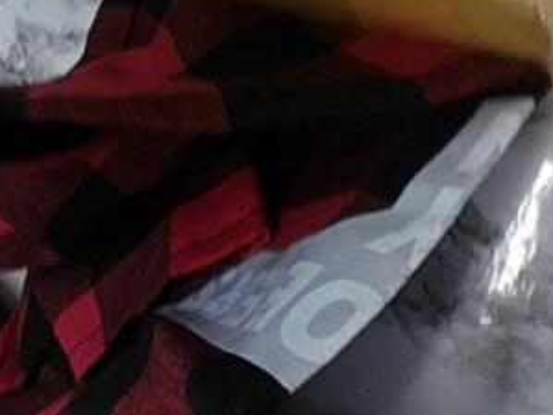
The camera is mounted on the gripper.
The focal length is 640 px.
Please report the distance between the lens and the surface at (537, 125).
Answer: 16.8 cm
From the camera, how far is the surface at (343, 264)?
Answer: 13.9 cm
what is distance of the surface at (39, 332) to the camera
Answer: 21.0 cm
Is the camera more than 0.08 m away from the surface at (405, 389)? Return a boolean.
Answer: true
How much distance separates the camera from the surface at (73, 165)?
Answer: 15.6 cm
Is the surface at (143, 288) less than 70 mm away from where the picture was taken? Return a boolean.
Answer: false
